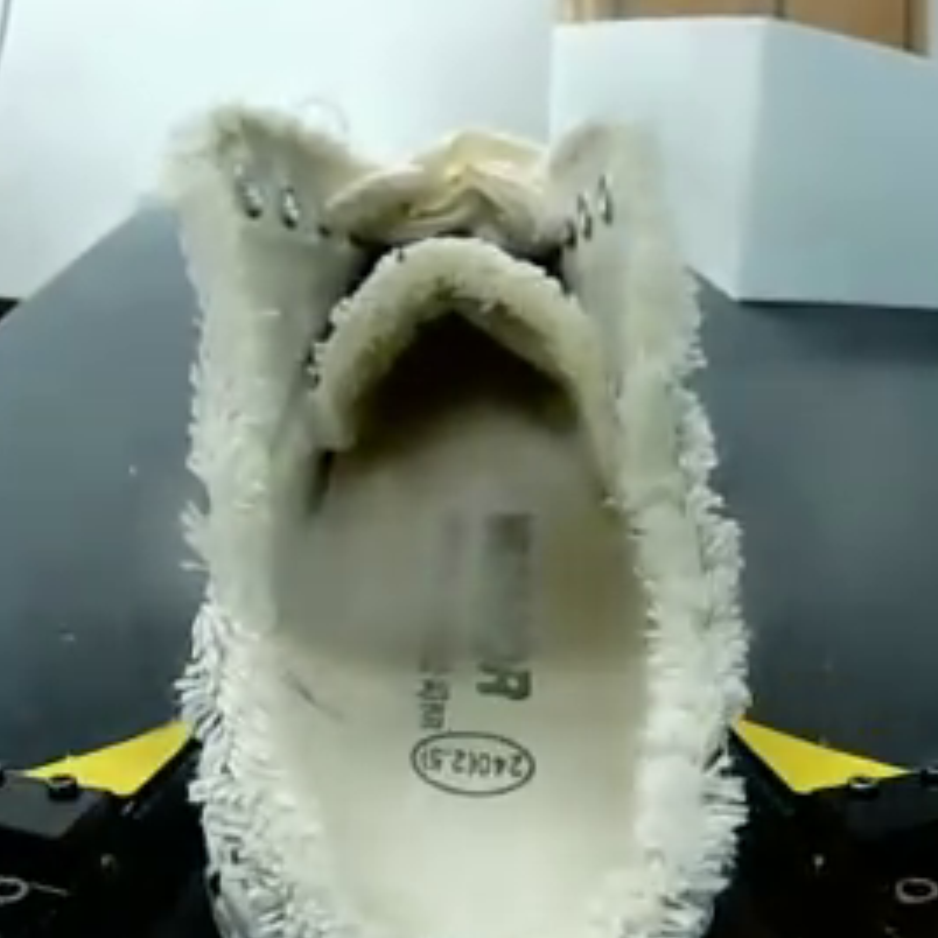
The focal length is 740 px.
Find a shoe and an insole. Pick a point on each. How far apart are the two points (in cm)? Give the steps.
Shoe: at (460, 684), depth ≈ 11.3 cm
Insole: at (460, 614), depth ≈ 12.6 cm
Gap in the image plane ≈ 0.9 cm
Depth gap = 12.6 - 11.3 = 1.3 cm
Straight-line distance = √(gap in the image plane² + depth gap²) = √(0.9² + 1.3²) = 1.6 cm
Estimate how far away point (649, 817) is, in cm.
7.6
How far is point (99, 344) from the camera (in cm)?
29.3
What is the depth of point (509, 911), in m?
0.08
